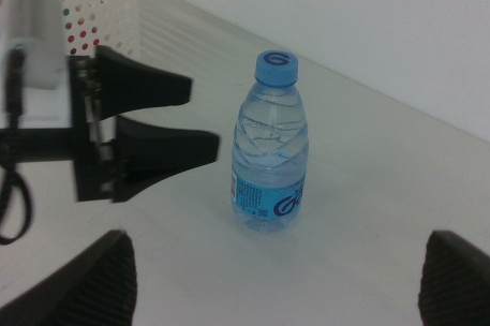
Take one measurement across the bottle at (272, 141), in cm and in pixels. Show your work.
Actual span ≈ 5.9 cm
Opposite edges: (234, 137), (308, 145)
Apparent span = √((308 − 234)² + (145 − 137)²) = 74 px
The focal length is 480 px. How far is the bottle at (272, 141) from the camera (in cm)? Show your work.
Distance = focal length × actual span ÷ apparent span = 480 × 5.9 ÷ 74 = 38.3 cm
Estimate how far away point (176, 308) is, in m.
0.367
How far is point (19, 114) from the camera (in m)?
0.265
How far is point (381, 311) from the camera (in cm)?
37.6
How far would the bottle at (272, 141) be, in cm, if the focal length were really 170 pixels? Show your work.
Distance = focal length × actual span ÷ apparent span = 170 × 5.9 ÷ 74 = 13.6 cm
